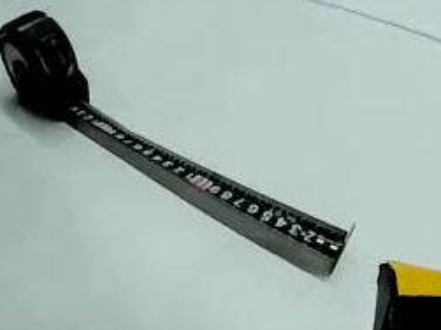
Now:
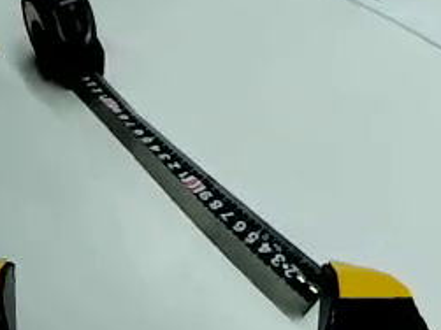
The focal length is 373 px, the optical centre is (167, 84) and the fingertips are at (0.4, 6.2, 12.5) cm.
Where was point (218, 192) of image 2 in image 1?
[225, 184]
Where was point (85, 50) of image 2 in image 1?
[68, 82]
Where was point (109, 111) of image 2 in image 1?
[104, 133]
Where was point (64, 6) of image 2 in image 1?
[45, 41]
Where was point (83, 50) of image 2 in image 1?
[66, 82]
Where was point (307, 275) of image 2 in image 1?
[325, 236]
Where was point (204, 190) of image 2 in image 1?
[212, 185]
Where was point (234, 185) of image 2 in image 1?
[236, 176]
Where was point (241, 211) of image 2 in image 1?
[250, 196]
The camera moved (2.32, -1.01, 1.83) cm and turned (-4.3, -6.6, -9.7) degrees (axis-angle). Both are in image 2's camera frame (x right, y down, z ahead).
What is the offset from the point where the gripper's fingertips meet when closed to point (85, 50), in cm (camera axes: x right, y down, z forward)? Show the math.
Match in image 1: (68, 82)
Lens distortion: small
Without the rotation = (68, 82) rotated by (4.3, 6.6, 9.7) degrees = (116, 42)
Shift in x = 116 - 85 = 31 px
Pixels from centre = 116 - 167 = -51 px
Depth = (focal length * move right - pixels from centre * move ahead) / shift = (373 * 2.32 - (-51) * 1.83) / 31 = (865.36 - (-93.33)) / 31 = 958.69 / 31 = 30.9 cm
Right of the camera: about -7.0 cm
Down from the camera: about -2.9 cm
From the fingertips = (right, down, depth) - fingertips = (-7.0, -2.9, 30.9) - (0.4, 6.2, 12.5) = (-7.4, -9.1, 18.4) cm
Is that point where the fingertips would close? no
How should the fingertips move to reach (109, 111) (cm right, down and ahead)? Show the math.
Match in image 1: (104, 133)
Lens distortion: small
Without the rotation = (104, 133) rotated by (4.3, 6.6, 9.7) degrees = (143, 97)
Shift in x = 143 - 109 = 34 px
Pixels from centre = 143 - 167 = -24 px
Depth = (focal length * move right - pixels from centre * move ahead) / shift = (373 * 2.32 - (-24) * 1.83) / 34 = (865.36 - (-43.92)) / 34 = 909.28 / 34 = 26.7 cm
Right of the camera = (x - centre x) * depth / focal length = (109 - 167) * 26.7 / 373 = -4.2 cm
Down from the camera = (y - centre y) * depth / focal length = (111 - 84) * 26.7 / 373 = 1.9 cm
From the fingertips = (right, down, depth) - fingertips = (-4.2, 1.9, 26.7) - (0.4, 6.2, 12.5) = (-4.6, -4.3, 14.2) cm
Is that point where the fingertips would close? no
